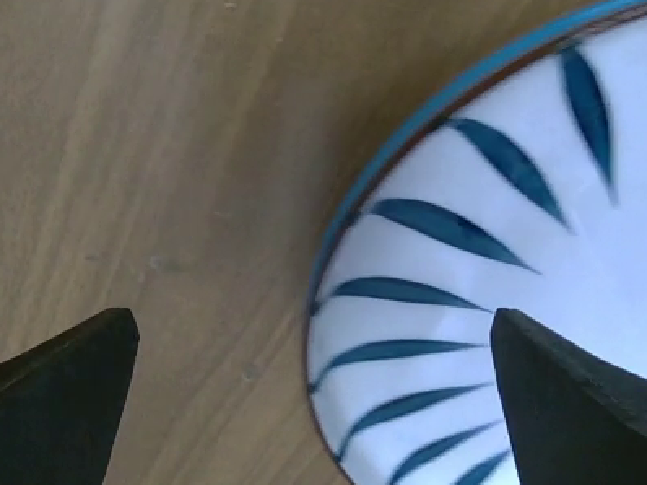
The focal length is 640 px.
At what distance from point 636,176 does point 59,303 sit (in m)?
0.18

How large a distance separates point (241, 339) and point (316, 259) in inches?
1.64

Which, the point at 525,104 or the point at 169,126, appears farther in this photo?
the point at 169,126

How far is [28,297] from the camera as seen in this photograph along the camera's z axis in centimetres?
21.2

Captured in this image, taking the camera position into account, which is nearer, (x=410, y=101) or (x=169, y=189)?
(x=410, y=101)

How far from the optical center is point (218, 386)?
22.5 cm

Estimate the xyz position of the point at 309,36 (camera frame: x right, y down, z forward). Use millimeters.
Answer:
(-3, -51, 159)

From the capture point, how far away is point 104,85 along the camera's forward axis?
17.1cm

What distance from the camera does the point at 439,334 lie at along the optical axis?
179 mm

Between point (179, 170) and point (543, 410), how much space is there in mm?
118

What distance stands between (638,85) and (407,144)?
0.170 feet

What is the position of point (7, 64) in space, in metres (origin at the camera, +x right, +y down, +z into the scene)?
(-0.084, -0.047, 0.170)

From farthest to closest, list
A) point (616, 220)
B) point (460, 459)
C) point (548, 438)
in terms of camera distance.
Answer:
point (460, 459) > point (616, 220) > point (548, 438)

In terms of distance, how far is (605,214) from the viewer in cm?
15.6

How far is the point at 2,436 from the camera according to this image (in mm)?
93

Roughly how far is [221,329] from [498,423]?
3.70 inches

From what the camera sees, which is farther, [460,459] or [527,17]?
[460,459]

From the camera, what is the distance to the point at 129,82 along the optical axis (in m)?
0.17

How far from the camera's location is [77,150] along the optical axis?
0.18m

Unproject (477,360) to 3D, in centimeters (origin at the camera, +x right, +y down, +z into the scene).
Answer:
(4.5, 3.4, 18.5)

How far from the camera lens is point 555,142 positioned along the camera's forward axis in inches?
5.74

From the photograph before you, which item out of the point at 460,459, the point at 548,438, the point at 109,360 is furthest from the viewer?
the point at 460,459

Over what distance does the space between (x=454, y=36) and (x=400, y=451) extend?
0.13 meters
